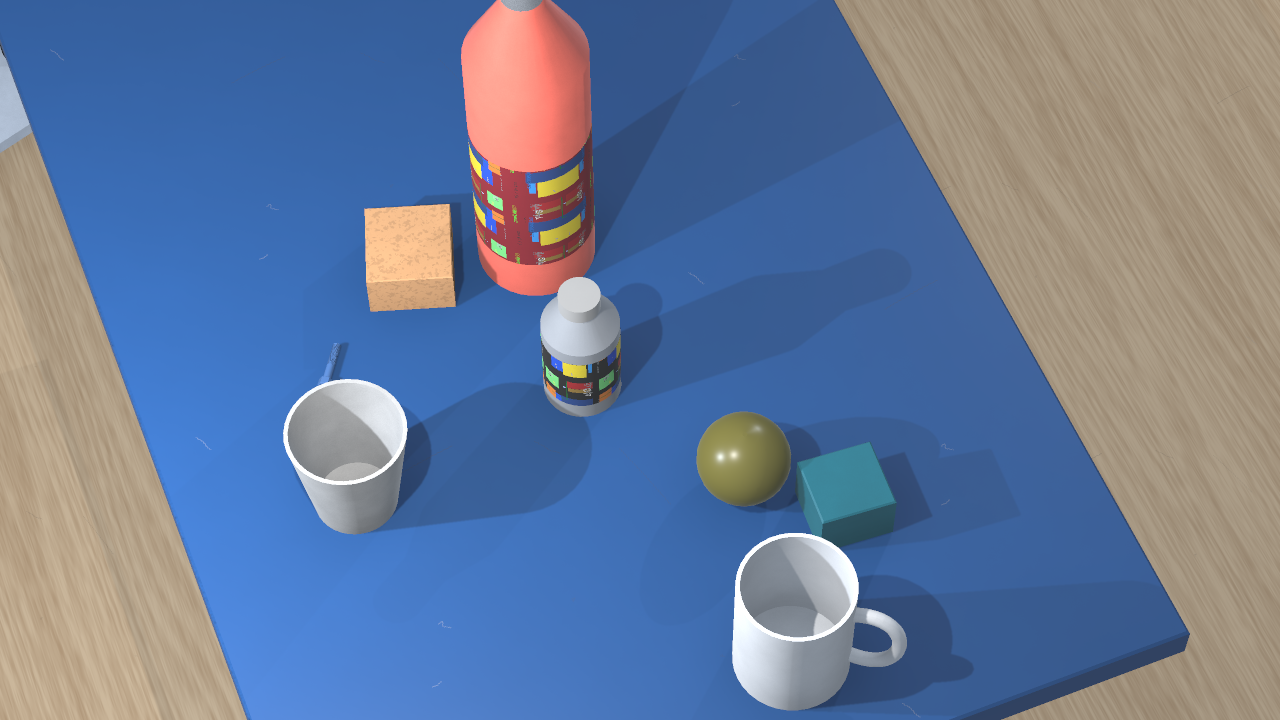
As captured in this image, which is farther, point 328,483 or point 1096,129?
point 1096,129

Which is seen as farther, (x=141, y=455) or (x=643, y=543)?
(x=141, y=455)

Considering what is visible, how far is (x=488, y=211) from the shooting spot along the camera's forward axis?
2.168 meters

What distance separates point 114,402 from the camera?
3079mm

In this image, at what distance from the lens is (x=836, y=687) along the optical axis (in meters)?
2.052

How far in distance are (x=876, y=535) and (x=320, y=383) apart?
0.417m

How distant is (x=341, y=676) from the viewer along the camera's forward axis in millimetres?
2068

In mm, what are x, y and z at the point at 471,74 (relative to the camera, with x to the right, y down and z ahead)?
(-115, -194, 2050)

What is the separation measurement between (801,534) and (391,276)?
38.8 centimetres

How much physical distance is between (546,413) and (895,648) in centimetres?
33.0

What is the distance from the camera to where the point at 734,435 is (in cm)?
209.3

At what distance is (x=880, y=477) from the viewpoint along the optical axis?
6.893 ft

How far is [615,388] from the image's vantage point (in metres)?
2.173

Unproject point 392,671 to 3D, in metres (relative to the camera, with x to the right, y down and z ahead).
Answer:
(-0.170, 0.214, 2.070)

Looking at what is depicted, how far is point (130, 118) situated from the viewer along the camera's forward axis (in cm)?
232.8

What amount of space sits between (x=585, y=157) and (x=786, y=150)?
0.231 m

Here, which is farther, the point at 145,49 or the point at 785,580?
the point at 145,49
